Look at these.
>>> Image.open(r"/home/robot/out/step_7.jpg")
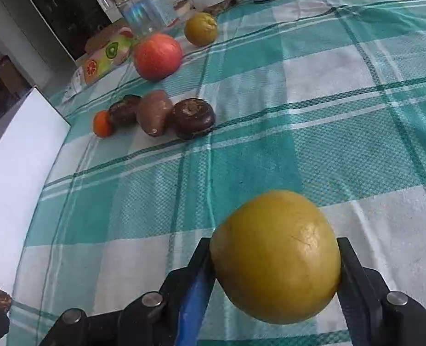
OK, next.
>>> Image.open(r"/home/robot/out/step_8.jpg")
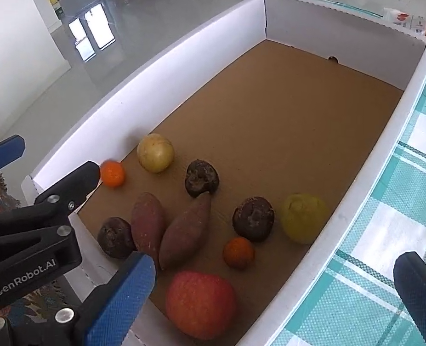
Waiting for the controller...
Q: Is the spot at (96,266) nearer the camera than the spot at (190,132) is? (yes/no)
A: yes
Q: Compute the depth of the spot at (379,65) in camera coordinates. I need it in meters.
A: 0.350 m
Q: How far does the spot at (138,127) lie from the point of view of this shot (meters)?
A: 0.382 m
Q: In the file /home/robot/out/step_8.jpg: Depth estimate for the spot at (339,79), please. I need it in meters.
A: 0.384 m
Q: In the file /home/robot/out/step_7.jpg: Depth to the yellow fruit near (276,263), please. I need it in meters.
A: 0.082 m
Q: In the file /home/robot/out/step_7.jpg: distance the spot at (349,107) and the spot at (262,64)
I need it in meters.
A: 0.121 m
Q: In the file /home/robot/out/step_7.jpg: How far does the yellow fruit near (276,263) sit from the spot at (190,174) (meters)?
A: 0.155 m
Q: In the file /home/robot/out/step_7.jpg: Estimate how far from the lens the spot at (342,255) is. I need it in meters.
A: 0.090 m
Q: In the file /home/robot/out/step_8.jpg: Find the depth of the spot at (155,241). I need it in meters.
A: 0.286 m
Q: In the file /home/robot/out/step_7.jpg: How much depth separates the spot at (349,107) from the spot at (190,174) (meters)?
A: 0.034 m
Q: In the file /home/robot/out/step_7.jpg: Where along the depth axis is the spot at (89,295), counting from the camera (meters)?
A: 0.212 m
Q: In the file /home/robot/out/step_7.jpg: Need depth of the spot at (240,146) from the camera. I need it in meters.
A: 0.224 m
